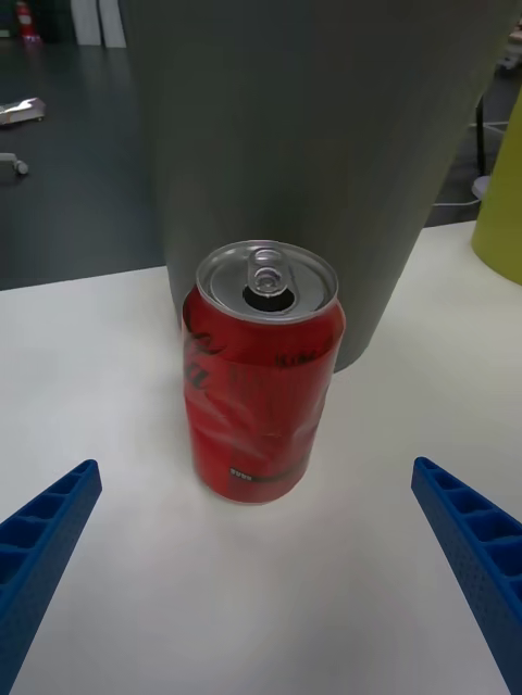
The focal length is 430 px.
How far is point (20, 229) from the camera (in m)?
1.687
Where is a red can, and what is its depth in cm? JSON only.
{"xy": [262, 375], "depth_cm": 15.4}
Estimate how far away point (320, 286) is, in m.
0.164
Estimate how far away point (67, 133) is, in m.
2.486
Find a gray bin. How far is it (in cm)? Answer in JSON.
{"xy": [306, 131], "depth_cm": 17.4}
